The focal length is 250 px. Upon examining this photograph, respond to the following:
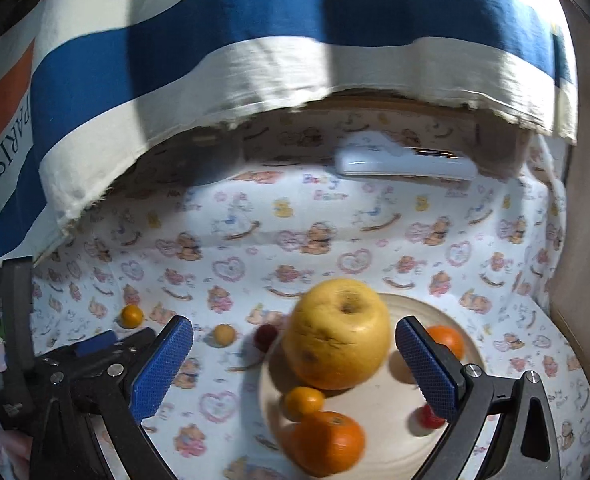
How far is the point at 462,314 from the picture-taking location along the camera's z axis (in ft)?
0.784

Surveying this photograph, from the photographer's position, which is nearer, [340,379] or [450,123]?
[340,379]

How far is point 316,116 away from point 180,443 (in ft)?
1.272

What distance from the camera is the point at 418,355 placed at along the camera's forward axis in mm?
79

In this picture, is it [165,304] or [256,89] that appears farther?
[165,304]

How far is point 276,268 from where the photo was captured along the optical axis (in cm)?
25.3

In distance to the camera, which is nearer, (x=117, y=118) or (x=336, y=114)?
(x=117, y=118)

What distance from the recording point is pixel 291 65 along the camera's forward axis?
121 mm

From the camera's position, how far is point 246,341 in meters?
0.236

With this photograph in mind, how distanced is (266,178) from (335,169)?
0.062 m

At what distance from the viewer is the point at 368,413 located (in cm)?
15.5

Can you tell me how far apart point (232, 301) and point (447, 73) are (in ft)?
0.993

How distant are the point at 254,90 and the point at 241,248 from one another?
0.505 ft

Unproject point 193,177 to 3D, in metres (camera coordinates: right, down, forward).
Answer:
(-0.098, -0.061, 0.219)

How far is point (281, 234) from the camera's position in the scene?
231 mm

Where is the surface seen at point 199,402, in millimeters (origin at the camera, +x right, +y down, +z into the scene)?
(-87, 147, 175)

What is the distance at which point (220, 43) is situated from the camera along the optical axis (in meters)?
0.104
